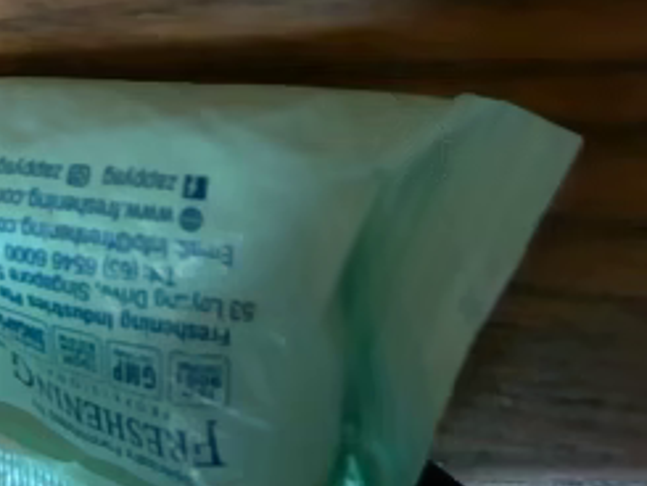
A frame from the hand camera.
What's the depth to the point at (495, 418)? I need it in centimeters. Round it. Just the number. 10
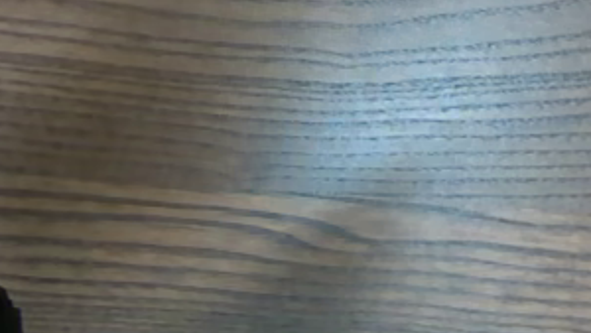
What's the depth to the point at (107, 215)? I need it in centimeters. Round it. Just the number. 23
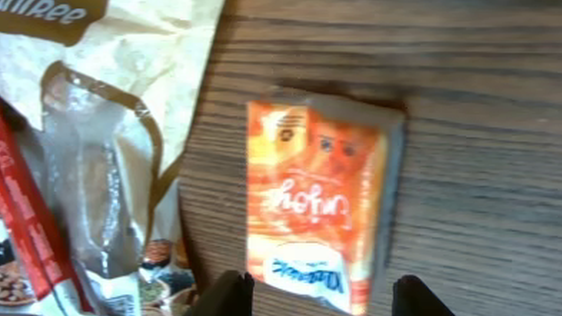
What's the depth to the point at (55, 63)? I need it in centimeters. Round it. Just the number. 18
